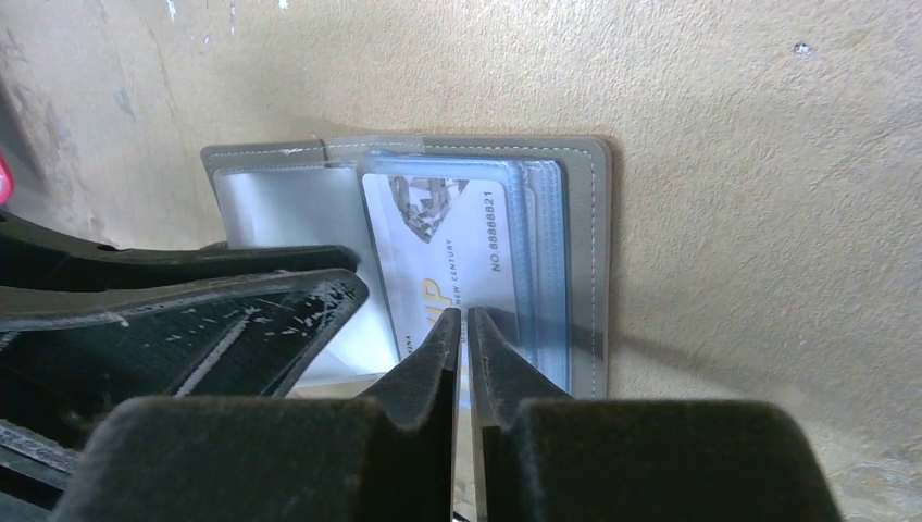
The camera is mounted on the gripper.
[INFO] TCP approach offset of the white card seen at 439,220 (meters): 0.021
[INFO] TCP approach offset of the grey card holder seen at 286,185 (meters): 0.053
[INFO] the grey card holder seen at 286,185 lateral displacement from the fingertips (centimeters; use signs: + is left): 6.7
